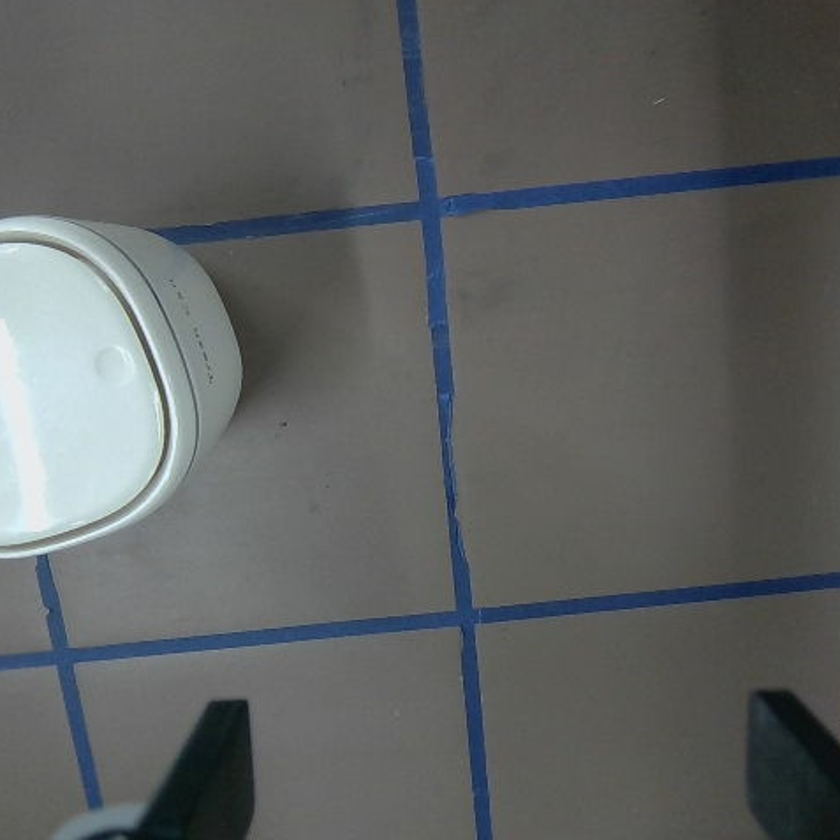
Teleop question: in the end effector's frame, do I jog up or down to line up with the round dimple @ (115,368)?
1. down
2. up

2

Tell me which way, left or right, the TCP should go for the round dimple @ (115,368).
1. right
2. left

2

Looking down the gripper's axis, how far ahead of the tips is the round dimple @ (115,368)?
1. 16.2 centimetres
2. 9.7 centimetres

1

